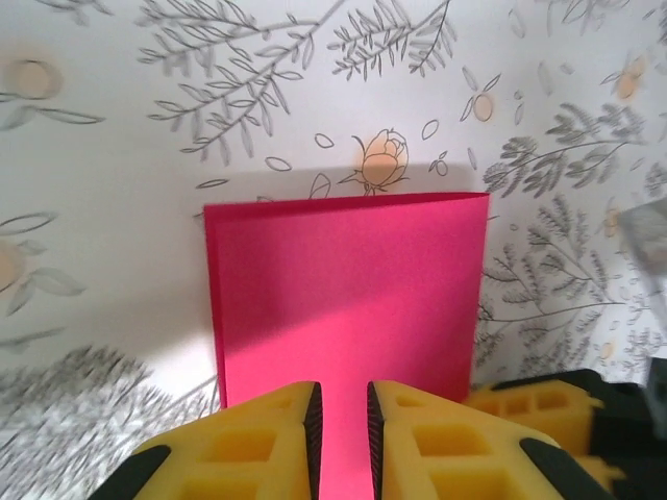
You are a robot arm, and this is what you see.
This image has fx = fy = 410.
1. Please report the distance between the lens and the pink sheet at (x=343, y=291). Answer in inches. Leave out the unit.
4.7
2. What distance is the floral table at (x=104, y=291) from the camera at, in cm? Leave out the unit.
9.9
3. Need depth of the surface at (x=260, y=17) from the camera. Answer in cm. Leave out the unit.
10.6
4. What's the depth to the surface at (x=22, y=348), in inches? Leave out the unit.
3.7
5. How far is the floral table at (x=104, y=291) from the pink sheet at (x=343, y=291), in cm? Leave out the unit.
6.2
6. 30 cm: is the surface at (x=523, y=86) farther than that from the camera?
nope
